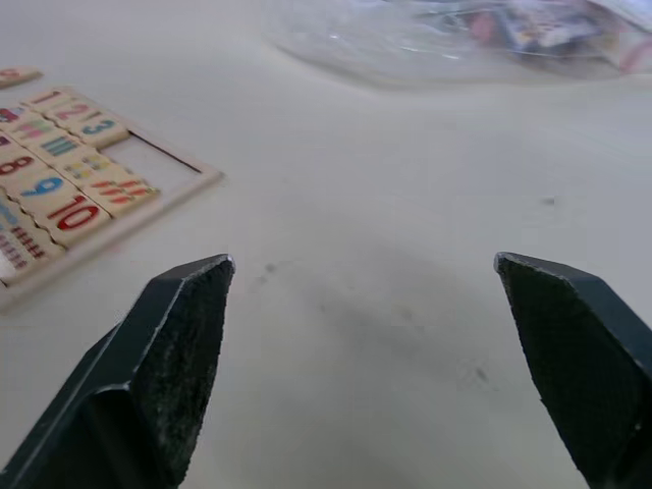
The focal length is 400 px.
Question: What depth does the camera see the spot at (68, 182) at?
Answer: The depth is 229 mm.

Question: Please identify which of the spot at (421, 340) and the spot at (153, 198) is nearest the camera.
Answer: The spot at (421, 340), it seems.

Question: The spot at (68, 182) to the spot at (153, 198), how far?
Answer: My estimate is 53 mm.

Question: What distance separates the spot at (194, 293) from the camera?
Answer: That's 76 mm.

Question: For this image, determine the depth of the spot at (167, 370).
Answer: Roughly 64 mm from the viewpoint.

